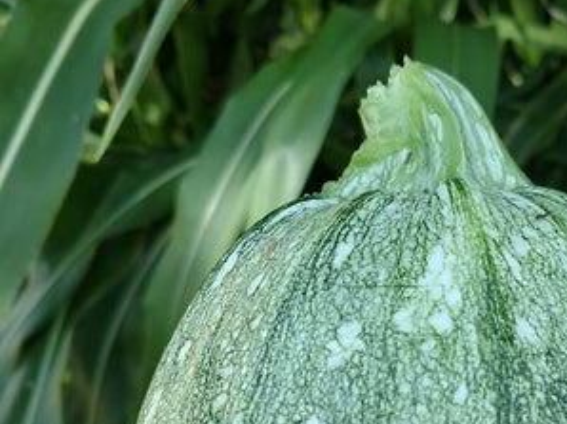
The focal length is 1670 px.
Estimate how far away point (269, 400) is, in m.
0.370
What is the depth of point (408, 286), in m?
0.372
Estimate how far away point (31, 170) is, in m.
0.482
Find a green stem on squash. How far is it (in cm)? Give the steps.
Position in the image: (425, 137)
Edges: (366, 135), (503, 145)
Size in pixels = sqrt((503 - 366)^2 + (145 - 135)^2) = 137 px
True size ≈ 3.3 cm
Distance from the camera = focal length * true size / size in pixels = 1670 * 3.3 / 137 = 40.2 cm
